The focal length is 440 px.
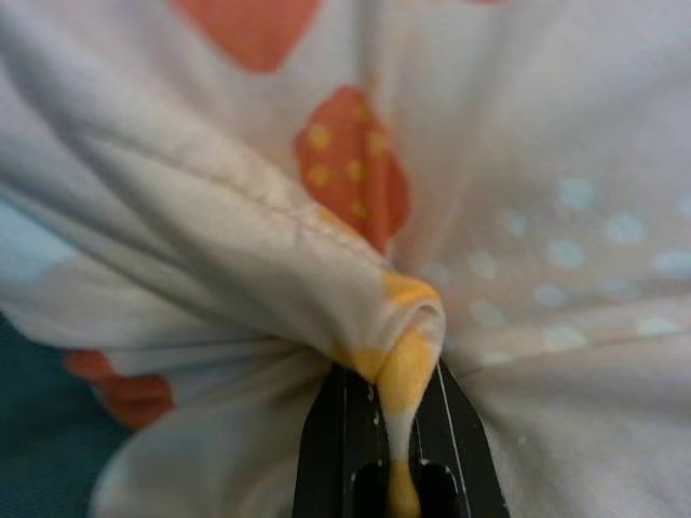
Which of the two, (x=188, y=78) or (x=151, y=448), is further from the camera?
(x=151, y=448)

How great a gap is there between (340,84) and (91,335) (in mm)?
69

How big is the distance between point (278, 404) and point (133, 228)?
0.04 metres

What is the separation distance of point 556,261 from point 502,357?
0.02 meters

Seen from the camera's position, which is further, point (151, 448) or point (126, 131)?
point (151, 448)

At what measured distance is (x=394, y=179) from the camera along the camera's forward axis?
3.04 inches

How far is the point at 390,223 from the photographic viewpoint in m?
0.08

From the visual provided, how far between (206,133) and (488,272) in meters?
0.05

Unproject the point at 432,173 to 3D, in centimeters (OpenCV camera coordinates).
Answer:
(1.5, -1.4, 7.6)

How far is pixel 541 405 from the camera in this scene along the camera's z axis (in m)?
0.08

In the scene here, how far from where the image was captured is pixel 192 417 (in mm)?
97

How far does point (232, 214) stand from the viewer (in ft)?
0.23

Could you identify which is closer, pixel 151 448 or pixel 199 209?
pixel 199 209

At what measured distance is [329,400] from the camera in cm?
7.4

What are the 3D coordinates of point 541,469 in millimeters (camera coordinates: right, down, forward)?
(35, 39, 79)

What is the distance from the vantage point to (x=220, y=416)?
0.10 meters

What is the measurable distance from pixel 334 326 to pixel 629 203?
52 mm

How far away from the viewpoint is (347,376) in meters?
0.08

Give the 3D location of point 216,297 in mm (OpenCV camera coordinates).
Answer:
(-24, 8, 81)

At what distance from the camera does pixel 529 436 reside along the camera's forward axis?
81 millimetres

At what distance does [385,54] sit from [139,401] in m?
0.09
